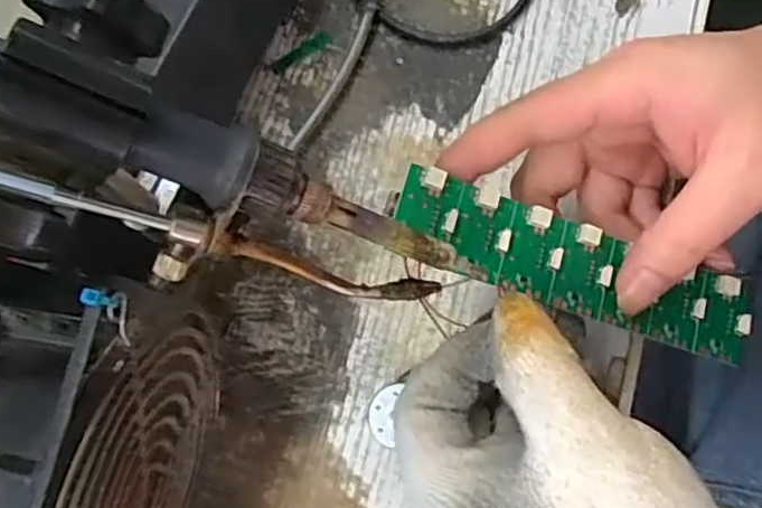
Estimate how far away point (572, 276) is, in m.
0.250
